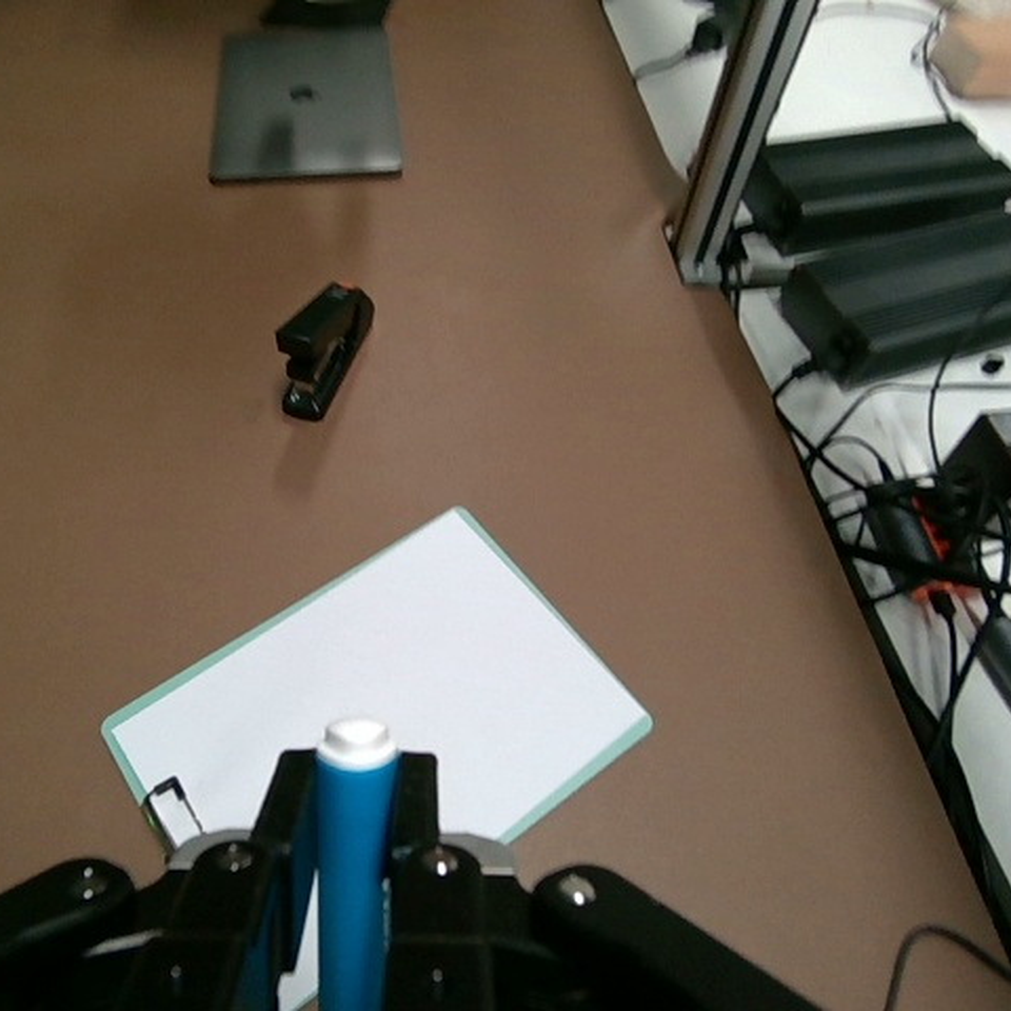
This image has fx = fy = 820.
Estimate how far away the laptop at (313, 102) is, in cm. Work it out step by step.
Physical size ≈ 20.8 cm
Endpoints: (218, 107), (395, 99)
Apparent size = √((395 - 218)² + (107 - 99)²) = 177 px
Depth = focal length × physical size / apparent size = 820 × 20.8 / 177 = 96.4 cm
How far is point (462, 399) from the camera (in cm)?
71.5
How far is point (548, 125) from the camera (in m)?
0.950
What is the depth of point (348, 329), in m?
0.721
